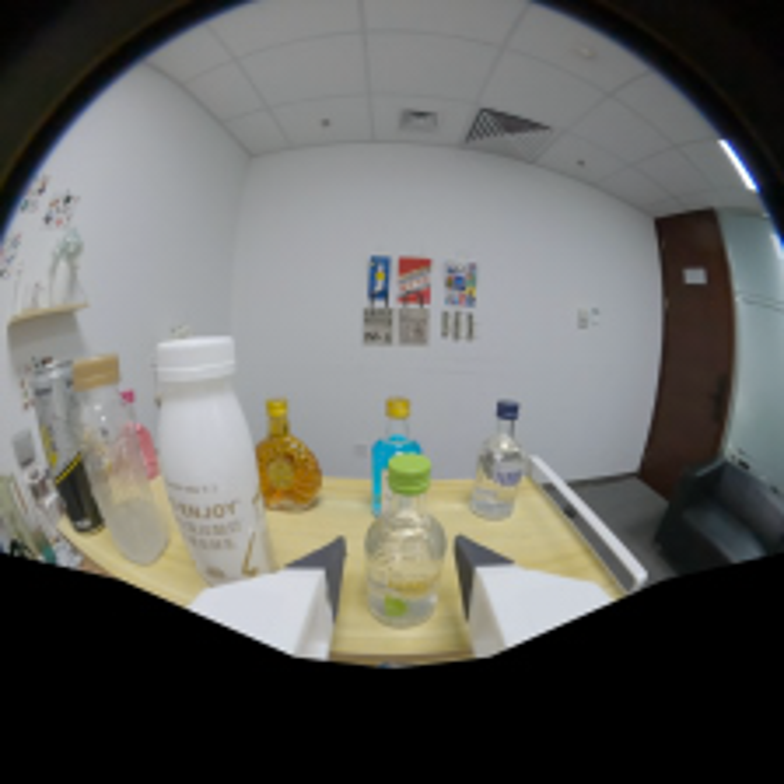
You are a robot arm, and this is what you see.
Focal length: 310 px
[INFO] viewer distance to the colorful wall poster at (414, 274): 1798 mm
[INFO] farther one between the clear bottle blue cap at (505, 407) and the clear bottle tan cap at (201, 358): the clear bottle blue cap
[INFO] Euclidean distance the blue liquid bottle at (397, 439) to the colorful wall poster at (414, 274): 1757 mm
